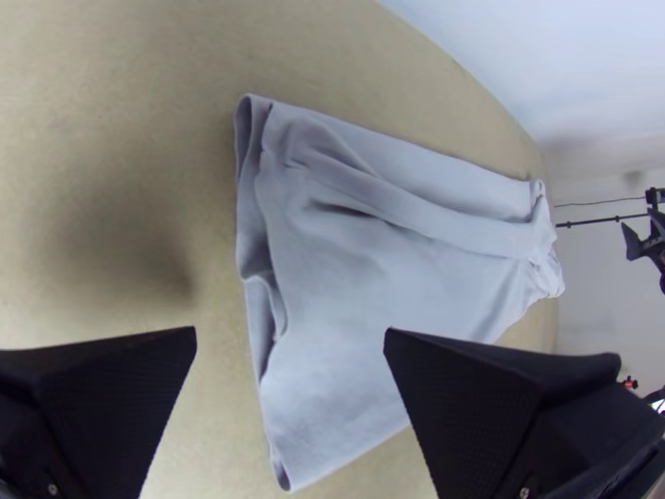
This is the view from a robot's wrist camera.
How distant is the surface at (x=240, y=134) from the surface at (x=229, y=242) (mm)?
54
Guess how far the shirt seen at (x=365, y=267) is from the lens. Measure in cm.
17.6
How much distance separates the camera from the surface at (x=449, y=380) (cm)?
7.1
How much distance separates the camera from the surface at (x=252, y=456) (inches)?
5.5
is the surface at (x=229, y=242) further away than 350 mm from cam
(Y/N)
N
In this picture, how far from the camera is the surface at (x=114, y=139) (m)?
0.106
